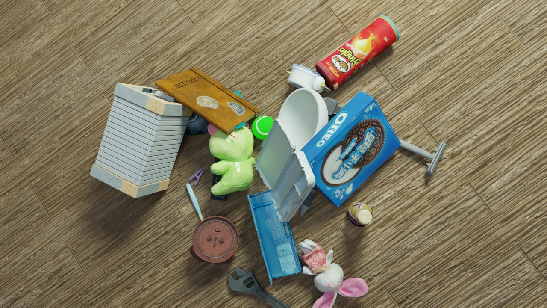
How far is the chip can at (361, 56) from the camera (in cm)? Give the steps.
Edges: (324, 77), (394, 24)
Real size across the view ≈ 23.3 cm
Apparent size = √((394 − 324)² + (77 − 24)²) = 88 px
Focal length ≈ 390 px
Distance from the camera = focal length × real size / apparent size = 390 × 23.3 / 88 = 103.3 cm
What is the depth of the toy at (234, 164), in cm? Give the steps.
Edges: (212, 125), (215, 195)
Real size across the view ≈ 18.3 cm
Apparent size = √((215 − 212)² + (195 − 125)²) = 70 px
Distance from the camera = focal length × real size / apparent size = 390 × 18.3 / 70 = 102.0 cm
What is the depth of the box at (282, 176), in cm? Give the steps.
Edges: (276, 119), (288, 221)
Real size across the view ≈ 24.3 cm
Apparent size = √((288 − 276)² + (221 − 119)²) = 103 px
Distance from the camera = focal length × real size / apparent size = 390 × 24.3 / 103 = 92.0 cm
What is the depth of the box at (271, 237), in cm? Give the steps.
Edges: (262, 191), (286, 276)
Real size across the view ≈ 22.5 cm
Apparent size = √((286 − 262)² + (276 − 191)²) = 88 px
Distance from the camera = focal length × real size / apparent size = 390 × 22.5 / 88 = 99.7 cm
